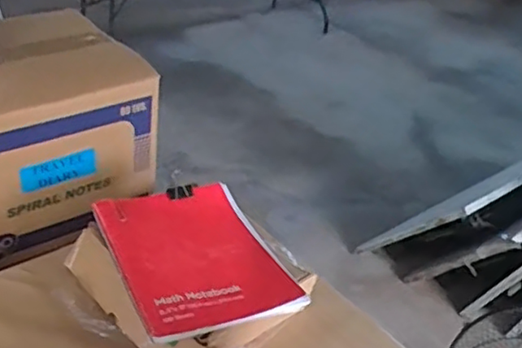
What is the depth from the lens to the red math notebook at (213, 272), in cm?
85.1
